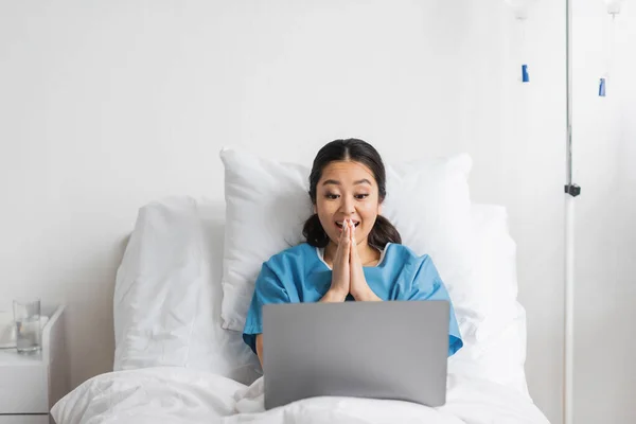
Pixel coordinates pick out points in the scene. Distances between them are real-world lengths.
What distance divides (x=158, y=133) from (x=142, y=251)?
1.45 ft

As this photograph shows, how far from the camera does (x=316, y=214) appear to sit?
2.24m

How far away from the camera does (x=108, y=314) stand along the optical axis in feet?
8.77

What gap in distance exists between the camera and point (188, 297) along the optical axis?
2246mm

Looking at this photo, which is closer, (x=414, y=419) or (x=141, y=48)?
(x=414, y=419)

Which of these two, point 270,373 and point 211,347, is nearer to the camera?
point 270,373

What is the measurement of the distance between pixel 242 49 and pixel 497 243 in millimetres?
929

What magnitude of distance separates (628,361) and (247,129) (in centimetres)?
138

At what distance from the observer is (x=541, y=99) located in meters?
2.72

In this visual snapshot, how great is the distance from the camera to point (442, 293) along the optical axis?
214cm

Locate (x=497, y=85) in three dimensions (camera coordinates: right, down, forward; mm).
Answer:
(544, -384, 2709)

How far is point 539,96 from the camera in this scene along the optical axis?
107 inches

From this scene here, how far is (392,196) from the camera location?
2324 millimetres

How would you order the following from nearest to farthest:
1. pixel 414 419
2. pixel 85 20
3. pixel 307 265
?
1. pixel 414 419
2. pixel 307 265
3. pixel 85 20

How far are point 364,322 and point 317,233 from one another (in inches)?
24.0

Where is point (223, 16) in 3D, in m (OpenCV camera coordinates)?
(-0.28, -0.57, 2.62)

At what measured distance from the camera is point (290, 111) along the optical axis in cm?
266

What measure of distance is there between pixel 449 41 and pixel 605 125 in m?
0.54

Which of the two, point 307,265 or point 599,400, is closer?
point 307,265

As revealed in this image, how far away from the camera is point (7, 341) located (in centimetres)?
246

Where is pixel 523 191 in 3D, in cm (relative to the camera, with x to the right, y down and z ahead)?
(63, -6, 275)

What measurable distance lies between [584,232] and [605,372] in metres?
0.45

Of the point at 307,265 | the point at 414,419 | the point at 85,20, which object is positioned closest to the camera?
the point at 414,419
